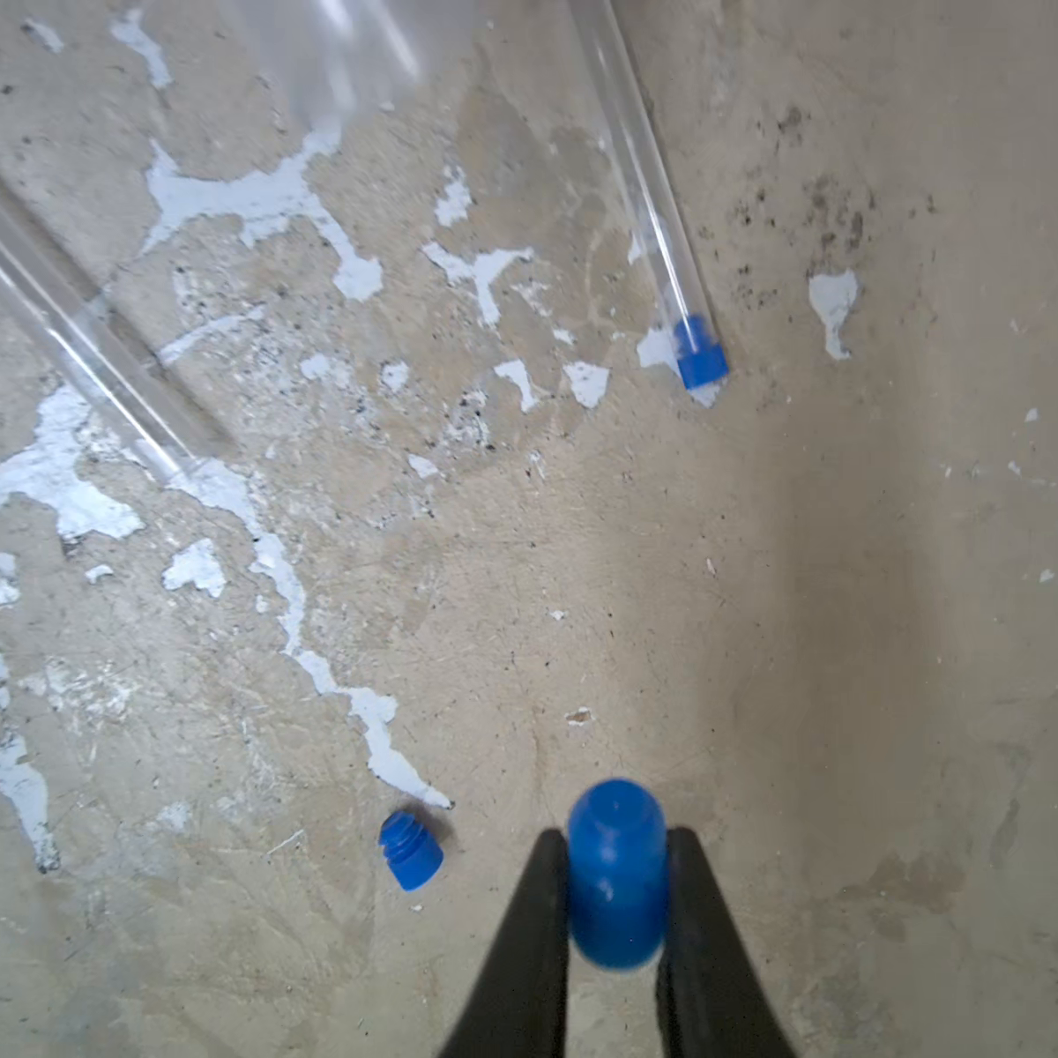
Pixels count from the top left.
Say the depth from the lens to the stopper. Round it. 8 centimetres
